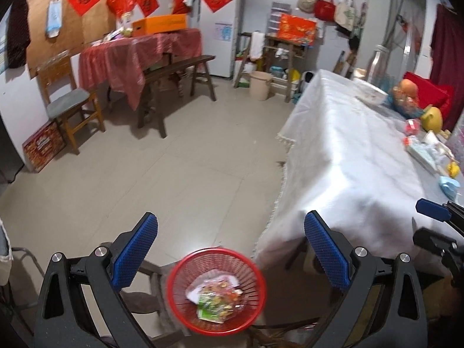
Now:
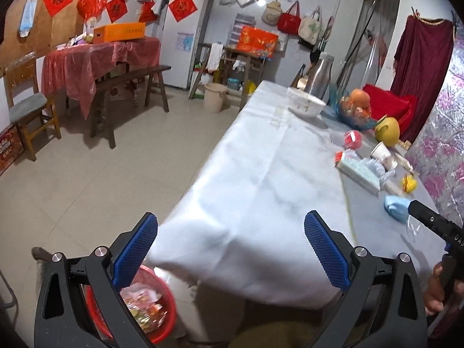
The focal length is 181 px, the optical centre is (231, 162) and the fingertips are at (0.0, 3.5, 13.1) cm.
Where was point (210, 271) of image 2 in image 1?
[357, 230]
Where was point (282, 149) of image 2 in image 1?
[371, 133]
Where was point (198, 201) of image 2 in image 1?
[343, 172]
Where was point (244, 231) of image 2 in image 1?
[379, 195]
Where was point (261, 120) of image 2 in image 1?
[345, 107]
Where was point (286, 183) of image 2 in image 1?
[383, 161]
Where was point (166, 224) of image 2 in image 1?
[322, 194]
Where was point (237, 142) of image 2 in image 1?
[341, 126]
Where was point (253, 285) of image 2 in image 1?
[377, 240]
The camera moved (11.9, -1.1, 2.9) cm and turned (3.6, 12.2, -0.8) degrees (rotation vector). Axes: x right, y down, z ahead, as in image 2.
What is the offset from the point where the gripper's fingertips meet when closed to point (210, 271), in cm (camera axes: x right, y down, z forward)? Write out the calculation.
In image 1: (357, 230)
Lens distortion: too large to triangulate
Depth by eye ≈ 13.9 cm
Right of the camera ≈ -1.8 cm
Down from the camera ≈ 9.6 cm
Offset = (right, down, depth) - fingertips = (-1.8, 9.6, 13.9) - (0.0, 3.5, 13.1) = (-1.8, 6.1, 0.8) cm
Between the fingers? no
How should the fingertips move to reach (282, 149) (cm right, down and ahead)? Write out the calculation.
In image 1: (371, 133)
Lens distortion: too large to triangulate
Depth by eye ≈ 28.9 cm
Right of the camera ≈ 8.4 cm
Down from the camera ≈ -2.2 cm
Offset = (right, down, depth) - fingertips = (8.4, -2.2, 28.9) - (0.0, 3.5, 13.1) = (8.4, -5.7, 15.8) cm
Between the fingers? no
